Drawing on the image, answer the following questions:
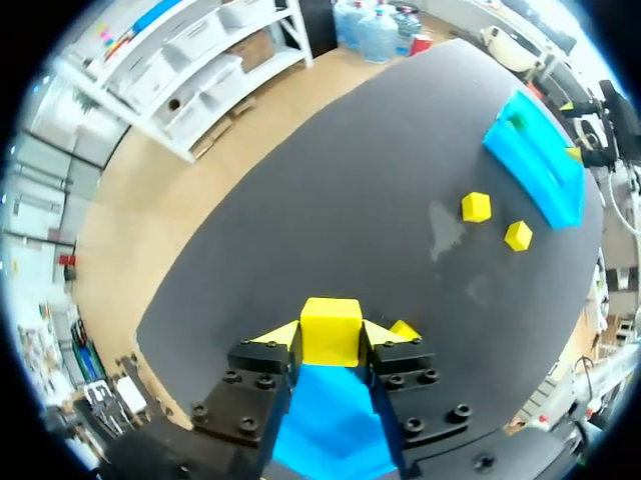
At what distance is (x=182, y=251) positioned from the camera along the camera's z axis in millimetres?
280

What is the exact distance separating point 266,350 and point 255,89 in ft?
5.576

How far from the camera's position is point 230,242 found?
0.273 metres

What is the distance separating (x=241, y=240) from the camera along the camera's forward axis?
0.891 ft

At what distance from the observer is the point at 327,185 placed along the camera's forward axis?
0.269 m

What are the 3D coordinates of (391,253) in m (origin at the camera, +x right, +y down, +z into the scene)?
(0.075, 0.011, 0.252)

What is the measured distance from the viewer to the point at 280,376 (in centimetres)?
6.4

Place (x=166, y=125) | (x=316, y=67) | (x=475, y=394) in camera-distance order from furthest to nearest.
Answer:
(x=316, y=67) → (x=166, y=125) → (x=475, y=394)

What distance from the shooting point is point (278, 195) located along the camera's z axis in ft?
0.898

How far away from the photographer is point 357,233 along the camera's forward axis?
259 mm

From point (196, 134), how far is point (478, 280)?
4.929 ft

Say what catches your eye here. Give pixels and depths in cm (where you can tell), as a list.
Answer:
- bin [331,435]
- cube [331,331]: 10.0 cm

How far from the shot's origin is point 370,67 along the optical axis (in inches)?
44.87

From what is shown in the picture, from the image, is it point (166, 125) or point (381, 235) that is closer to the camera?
point (381, 235)

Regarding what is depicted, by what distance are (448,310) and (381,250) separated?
12.3cm

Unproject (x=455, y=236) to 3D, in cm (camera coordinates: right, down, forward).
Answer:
(16.6, -1.0, 24.6)

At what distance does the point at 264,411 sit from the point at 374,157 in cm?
29.1

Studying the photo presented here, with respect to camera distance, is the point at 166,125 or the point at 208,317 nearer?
the point at 208,317
